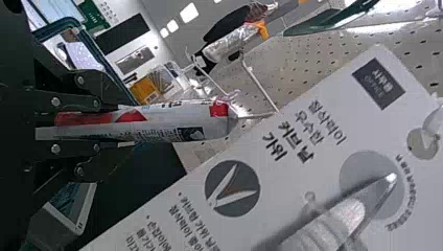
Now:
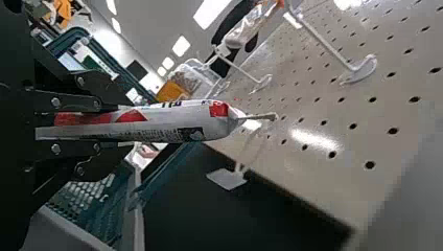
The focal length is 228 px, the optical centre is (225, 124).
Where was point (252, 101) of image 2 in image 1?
hidden
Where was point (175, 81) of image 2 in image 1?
[151, 77]
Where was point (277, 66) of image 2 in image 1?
[249, 82]
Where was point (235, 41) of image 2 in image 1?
[212, 56]
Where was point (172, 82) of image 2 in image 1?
[149, 78]
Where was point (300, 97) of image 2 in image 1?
[246, 124]
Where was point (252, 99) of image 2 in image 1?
hidden
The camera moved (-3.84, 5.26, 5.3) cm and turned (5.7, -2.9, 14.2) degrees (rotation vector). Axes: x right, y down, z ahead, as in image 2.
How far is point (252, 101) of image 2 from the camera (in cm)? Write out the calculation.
In image 1: hidden, so can't triangulate
Estimated depth ≈ 36.5 cm
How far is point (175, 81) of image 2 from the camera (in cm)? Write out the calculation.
In image 1: (151, 77)
Lens distortion: small
With the camera's turn undone = (151, 77) rotated by (-5.7, 2.9, -14.2) degrees = (158, 118)
Shift in y = 118 - 81 = 37 px
Pixels from centre = 118 - 124 = -6 px
Depth = (focal length × move down - pixels from centre × move ahead) / shift = (228 × 5.26 - (-6) × 5.3) / 37 = (1199.28 - (-31.8)) / 37 = 1231.08 / 37 = 33.3 cm
